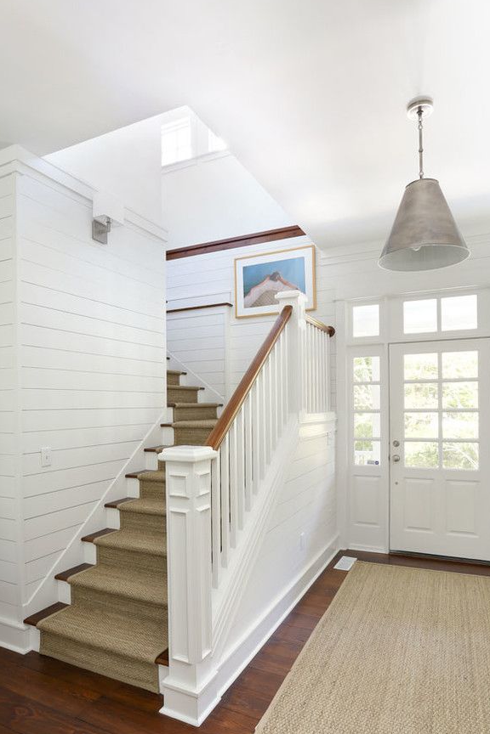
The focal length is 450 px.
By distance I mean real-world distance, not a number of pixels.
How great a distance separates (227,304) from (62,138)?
237 centimetres

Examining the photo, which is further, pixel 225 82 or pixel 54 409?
pixel 54 409

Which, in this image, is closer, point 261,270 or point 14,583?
point 14,583

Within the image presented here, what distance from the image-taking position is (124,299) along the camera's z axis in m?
3.25

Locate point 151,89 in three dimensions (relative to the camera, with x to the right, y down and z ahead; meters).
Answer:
(-0.41, -1.24, 2.06)

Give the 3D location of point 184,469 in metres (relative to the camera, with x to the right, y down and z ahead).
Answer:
(-0.25, 0.43, 1.87)

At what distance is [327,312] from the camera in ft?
14.0

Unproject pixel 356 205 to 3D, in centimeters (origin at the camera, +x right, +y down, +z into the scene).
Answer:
(83, -120, 337)

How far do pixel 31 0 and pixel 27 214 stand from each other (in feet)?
3.67

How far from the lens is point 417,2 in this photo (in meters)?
1.64

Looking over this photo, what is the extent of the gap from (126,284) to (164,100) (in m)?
1.38

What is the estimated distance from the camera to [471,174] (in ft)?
9.57

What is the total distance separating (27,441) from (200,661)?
142 cm

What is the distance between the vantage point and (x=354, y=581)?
330 cm

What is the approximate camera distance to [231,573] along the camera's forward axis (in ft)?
7.07

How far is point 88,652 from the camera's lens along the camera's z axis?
2220mm

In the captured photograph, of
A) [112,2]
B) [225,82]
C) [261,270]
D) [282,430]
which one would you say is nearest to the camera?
[112,2]

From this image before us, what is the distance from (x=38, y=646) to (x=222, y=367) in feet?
9.14

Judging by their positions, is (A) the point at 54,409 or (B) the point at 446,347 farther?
(B) the point at 446,347

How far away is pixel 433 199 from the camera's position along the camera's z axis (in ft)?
6.50

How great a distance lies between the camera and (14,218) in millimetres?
2482

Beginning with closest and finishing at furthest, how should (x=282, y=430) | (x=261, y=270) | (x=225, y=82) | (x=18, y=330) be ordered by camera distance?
(x=225, y=82), (x=18, y=330), (x=282, y=430), (x=261, y=270)

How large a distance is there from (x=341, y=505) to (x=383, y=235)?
8.02 feet
